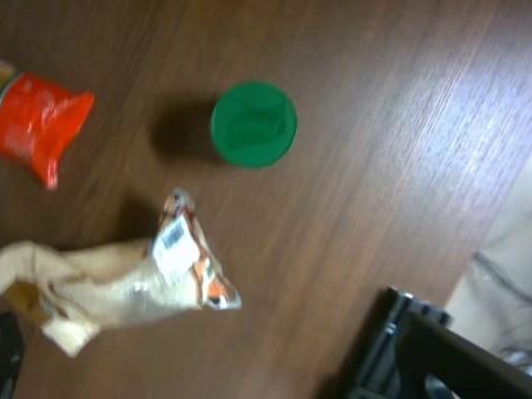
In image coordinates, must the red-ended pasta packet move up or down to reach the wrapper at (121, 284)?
Down.
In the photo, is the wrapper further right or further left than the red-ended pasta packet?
Right.
